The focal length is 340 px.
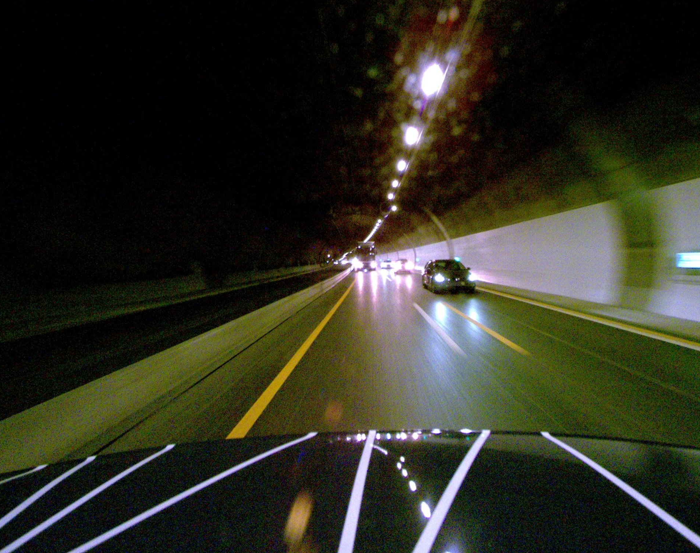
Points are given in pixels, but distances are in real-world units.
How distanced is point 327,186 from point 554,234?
798 inches

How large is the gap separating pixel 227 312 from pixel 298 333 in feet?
15.7

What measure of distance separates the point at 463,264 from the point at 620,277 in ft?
52.8

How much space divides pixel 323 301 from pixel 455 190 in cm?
1093

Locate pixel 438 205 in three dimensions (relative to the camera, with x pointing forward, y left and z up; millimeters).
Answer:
(24261, -6627, 5235)

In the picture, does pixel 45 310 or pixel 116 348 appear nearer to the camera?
pixel 116 348

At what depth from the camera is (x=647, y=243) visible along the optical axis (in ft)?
26.2

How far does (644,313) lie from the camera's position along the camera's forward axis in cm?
796

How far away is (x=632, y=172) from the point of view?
7.65 metres

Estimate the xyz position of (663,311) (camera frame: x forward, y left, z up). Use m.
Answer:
(7.39, -7.36, -0.81)

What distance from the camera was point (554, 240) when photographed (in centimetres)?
1223

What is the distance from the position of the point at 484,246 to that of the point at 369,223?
41.6 meters

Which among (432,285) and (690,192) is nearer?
(690,192)

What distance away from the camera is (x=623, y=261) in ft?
29.1

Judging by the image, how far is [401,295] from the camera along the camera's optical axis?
15.0 metres

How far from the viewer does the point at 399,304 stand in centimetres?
1211

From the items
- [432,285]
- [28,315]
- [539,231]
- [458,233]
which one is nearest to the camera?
[28,315]

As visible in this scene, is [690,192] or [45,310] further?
[45,310]

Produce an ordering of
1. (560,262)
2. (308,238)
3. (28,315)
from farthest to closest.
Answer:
(308,238), (560,262), (28,315)

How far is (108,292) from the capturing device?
13049mm

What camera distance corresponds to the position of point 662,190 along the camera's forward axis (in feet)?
23.3

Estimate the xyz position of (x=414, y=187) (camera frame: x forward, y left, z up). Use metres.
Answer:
(24.25, -4.89, 6.55)

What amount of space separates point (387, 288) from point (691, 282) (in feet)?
42.1
